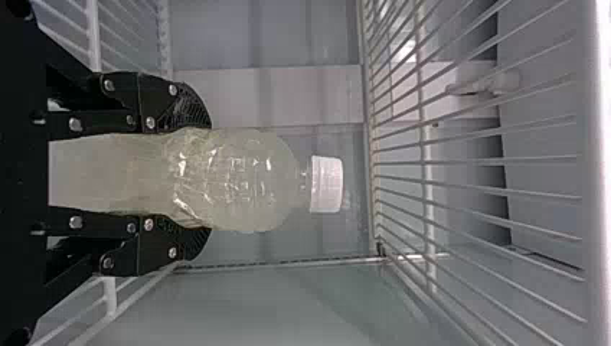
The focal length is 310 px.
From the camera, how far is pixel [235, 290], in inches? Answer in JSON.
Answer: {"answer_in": 13.5}
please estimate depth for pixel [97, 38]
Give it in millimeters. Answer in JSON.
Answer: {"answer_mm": 257}
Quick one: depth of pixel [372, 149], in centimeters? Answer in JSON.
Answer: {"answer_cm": 43.6}
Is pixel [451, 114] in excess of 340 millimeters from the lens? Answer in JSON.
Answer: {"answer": false}
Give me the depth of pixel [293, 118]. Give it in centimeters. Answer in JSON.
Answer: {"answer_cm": 43.8}
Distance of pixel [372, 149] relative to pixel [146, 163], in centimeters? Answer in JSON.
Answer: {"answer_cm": 33.7}
